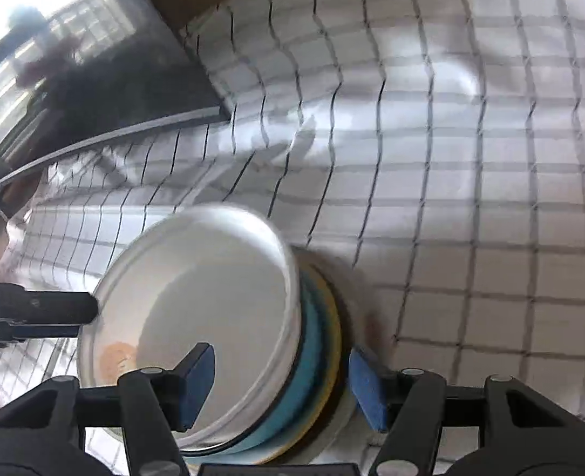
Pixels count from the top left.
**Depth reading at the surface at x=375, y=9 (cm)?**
32.5 cm

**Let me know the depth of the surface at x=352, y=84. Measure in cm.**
37.1 cm

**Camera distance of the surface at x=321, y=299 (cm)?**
22.3 cm

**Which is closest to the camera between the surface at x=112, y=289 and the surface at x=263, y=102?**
The surface at x=112, y=289

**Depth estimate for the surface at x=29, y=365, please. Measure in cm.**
46.7 cm

